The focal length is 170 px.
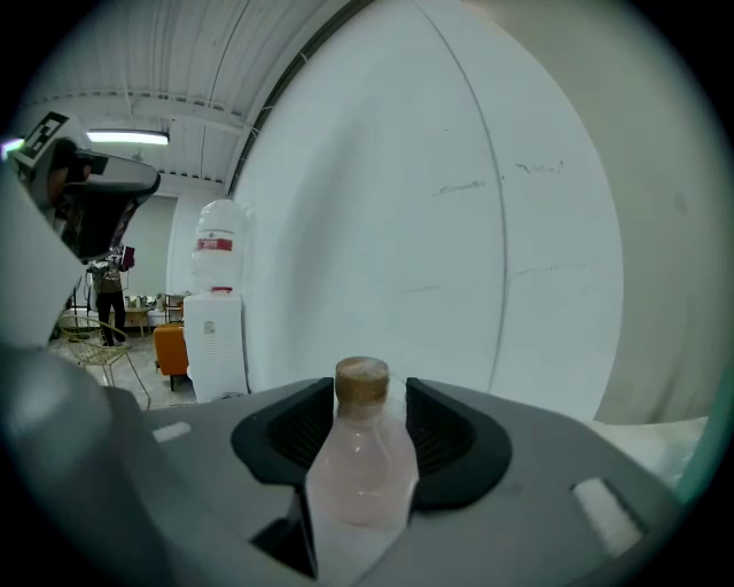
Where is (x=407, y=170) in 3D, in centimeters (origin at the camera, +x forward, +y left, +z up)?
(16.7, -4.4, 13.6)

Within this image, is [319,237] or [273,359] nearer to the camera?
[319,237]

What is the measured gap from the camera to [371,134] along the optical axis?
8.02 inches

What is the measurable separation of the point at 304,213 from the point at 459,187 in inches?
11.68

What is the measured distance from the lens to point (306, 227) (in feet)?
1.039

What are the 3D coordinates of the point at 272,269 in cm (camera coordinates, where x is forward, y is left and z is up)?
(45.4, 27.2, 6.4)

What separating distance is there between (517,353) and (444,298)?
0.082 m

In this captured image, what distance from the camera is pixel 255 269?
0.614 m

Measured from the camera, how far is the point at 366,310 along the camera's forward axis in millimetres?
222

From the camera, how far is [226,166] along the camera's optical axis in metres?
2.106

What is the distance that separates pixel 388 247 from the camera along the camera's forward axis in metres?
0.190

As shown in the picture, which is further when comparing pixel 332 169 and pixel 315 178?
pixel 315 178

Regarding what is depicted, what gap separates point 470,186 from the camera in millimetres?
124

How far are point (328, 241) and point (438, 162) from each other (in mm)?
188

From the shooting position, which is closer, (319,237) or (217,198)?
(319,237)

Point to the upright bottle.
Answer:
(360, 466)

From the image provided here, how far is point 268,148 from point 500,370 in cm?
125.5

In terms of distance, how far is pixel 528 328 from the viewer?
11.0 centimetres
